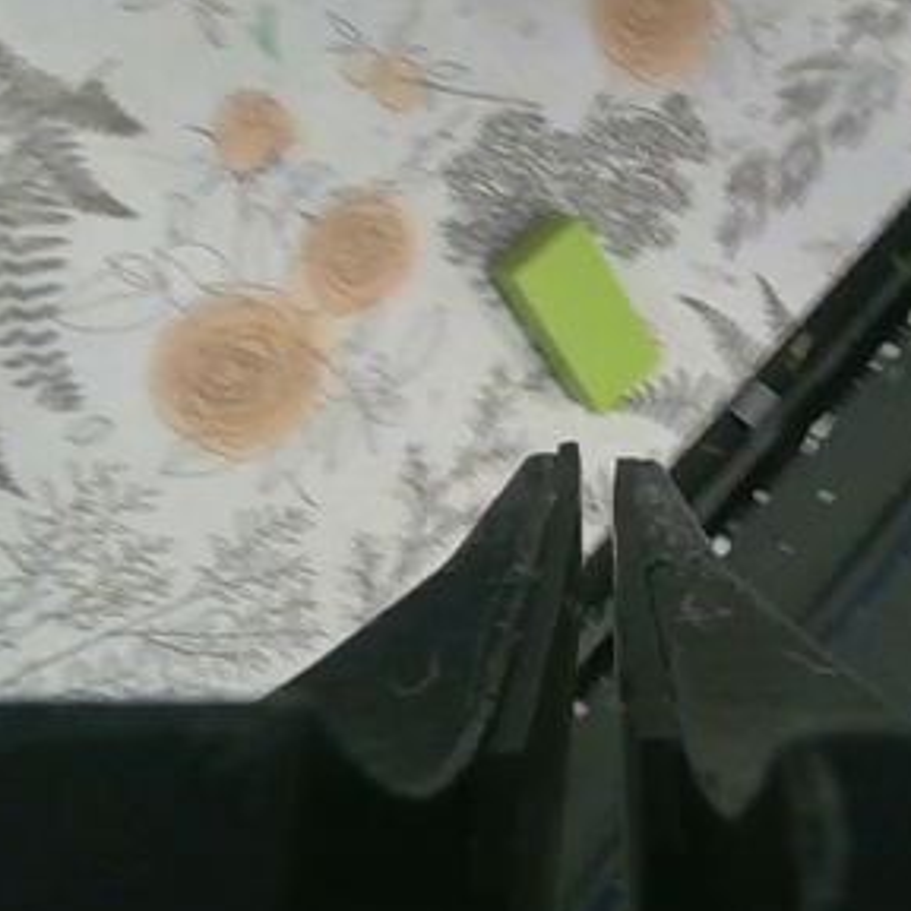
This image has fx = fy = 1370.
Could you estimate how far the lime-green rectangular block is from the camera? 35.4 centimeters.
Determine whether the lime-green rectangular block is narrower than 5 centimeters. Yes.
